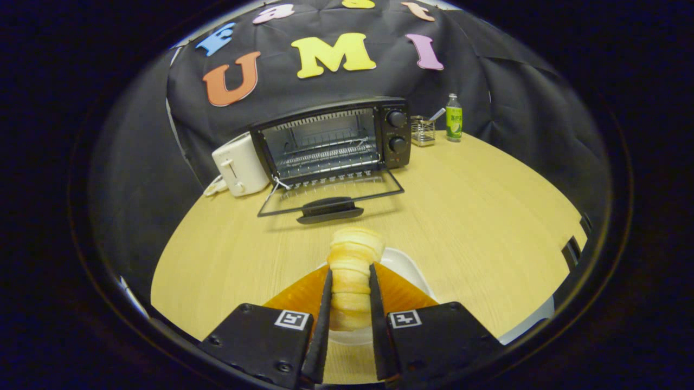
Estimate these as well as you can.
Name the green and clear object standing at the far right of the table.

a bottle

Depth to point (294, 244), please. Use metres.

About 0.276 metres

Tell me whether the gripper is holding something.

Yes, the gripper is holding a bread-like item.

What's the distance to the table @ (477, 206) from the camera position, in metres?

About 0.268 metres

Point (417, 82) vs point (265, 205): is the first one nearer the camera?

Nope

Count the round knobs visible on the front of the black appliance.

two knobs

